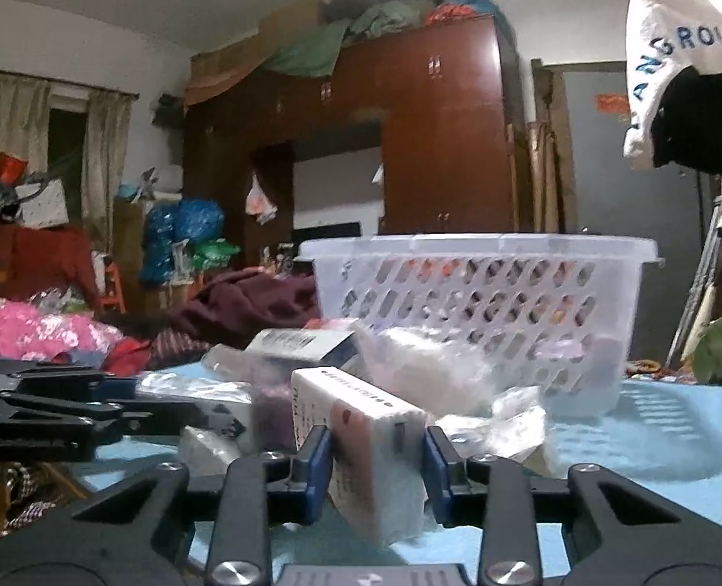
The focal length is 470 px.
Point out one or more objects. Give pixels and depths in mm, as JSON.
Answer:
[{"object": "white lattice basket", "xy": [477, 308], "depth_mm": 329}]

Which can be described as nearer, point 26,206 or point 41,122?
point 26,206

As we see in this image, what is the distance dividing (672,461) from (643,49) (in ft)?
4.16

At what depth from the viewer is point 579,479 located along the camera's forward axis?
8.1cm

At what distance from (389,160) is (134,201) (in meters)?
2.21

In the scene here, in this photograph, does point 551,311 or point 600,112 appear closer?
point 551,311

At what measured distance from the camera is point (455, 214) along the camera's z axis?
257.6 cm

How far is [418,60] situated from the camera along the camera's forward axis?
8.585 feet

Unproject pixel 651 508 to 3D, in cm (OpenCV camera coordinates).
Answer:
(5.2, 3.8, 6.5)

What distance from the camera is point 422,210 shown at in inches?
105.51

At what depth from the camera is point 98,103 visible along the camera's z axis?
346.7 cm

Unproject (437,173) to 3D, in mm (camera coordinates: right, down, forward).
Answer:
(433, -692, 2618)

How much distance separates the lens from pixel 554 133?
2685 mm

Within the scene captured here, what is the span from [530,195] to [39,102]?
152.52 inches

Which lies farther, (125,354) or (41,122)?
(41,122)

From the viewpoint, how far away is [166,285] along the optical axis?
3.27m

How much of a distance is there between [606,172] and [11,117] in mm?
4337

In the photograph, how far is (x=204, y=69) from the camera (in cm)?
366.1
